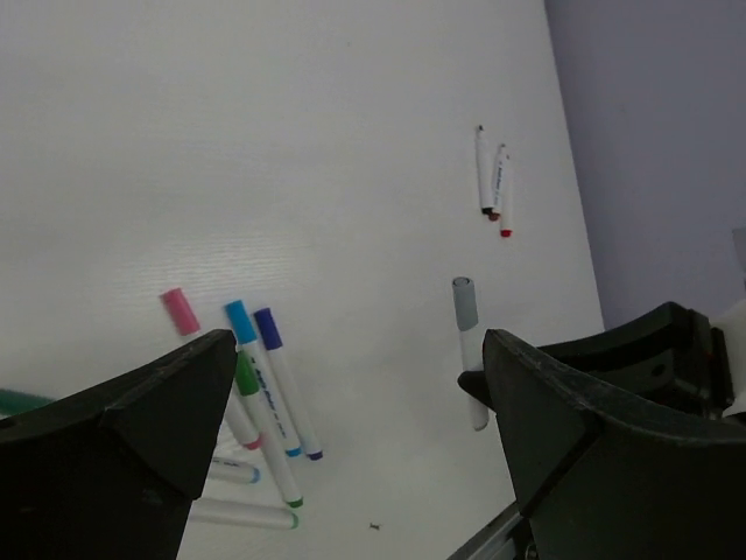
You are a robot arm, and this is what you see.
[request] Figure out whether the grey cap lies left or right of the hand. Answer in a sentence.
[reply] Compared with the jaws, the grey cap is off to the right.
[request] Looking down the gripper's axis, how far ahead of the tips is the grey cap? Answer in a sentence.
[reply] Counting only the direction the gripper points, the grey cap is ahead of the jaw tips by 3.2 inches.
